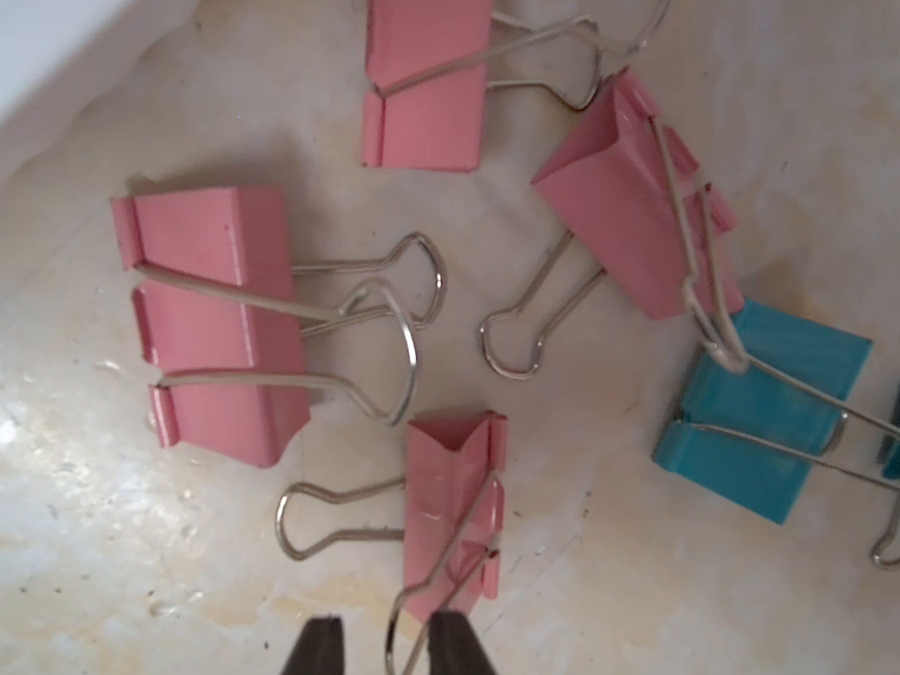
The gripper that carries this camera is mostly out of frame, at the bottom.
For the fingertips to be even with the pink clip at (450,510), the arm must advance 4 centimetres.
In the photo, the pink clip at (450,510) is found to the right of the gripper.
